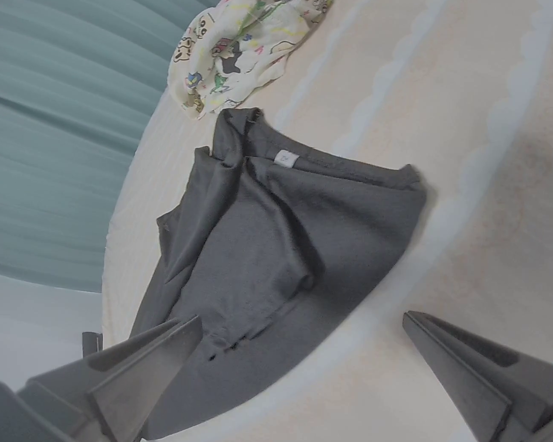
**In the actual world, the point at (480,85) is how far from the point at (252,10)?
a: 45 centimeters b: 30 centimeters c: 20 centimeters d: 68 centimeters**
c

**Work out how far the point at (252,10) is from the camera's viewpoint.
a: 16 centimeters b: 10 centimeters**
a

**Straight-line distance, the point at (237,194) to the point at (225,356)?
a: 20 centimeters b: 9 centimeters c: 6 centimeters d: 13 centimeters**
d

**What depth does the camera see the point at (431,249) at?
a: 8 centimeters b: 6 centimeters**
a

**What's the distance to the point at (480,85) from the camera position?
a: 12 centimeters b: 20 centimeters c: 4 centimeters d: 7 centimeters**
d

**Camera distance of the point at (237,194)?
a: 19 centimeters b: 12 centimeters c: 8 centimeters**
a

**At what distance from the camera does the point at (225,356) appear?
a: 9 centimeters b: 29 centimeters c: 51 centimeters d: 16 centimeters**
d

